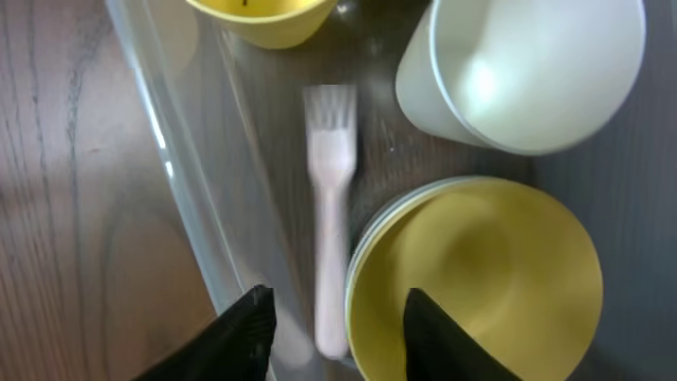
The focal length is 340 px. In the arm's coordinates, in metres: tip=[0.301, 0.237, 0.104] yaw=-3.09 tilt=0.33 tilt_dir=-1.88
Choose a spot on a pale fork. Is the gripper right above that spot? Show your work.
Pale fork: pixel (331, 212)
Spot straight below the gripper: (313, 222)
Offset right in the image ≈ 0.010 m
Offset up in the image ≈ 0.007 m
Image right, in the arm's axes = (cos(yaw), sin(yaw)) = (cos(-3.09), sin(-3.09)) = (-0.999, -0.052)
Image up, in the arm's axes = (-sin(yaw), cos(yaw)) = (0.052, -0.999)
Move = offset right · image right + offset up · image up = 0.010 · (-0.999, -0.052) + 0.007 · (0.052, -0.999) = (-0.010, -0.008) m
Target = tip + move = (0.301, 0.237) + (-0.010, -0.008) = (0.291, 0.229) m
Length of the move = √((-0.010)² + (-0.008)²) = 0.013 m
Lined up (within 0.02 m)? 0.013 < 0.02, so yes
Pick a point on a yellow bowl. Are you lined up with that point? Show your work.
Yellow bowl: pixel (475, 286)
Spot straight below the gripper: (313, 222)
Offset right in the image ≈ 0.094 m
Offset up in the image ≈ -0.035 m
Image right, in the arm's axes = (cos(yaw), sin(yaw)) = (cos(-3.09), sin(-3.09)) = (-0.999, -0.052)
Image up, in the arm's axes = (-sin(yaw), cos(yaw)) = (0.052, -0.999)
Move = offset right · image right + offset up · image up = 0.094 · (-0.999, -0.052) + (-0.035) · (0.052, -0.999) = (-0.096, 0.030) m
Target = tip + move = (0.301, 0.237) + (-0.096, 0.030) = (0.205, 0.267) m
Length of the move = √((-0.096)² + 0.030²) = 0.101 m
Lined up (within 0.02 m)? 0.101 ≥ 0.02, so no
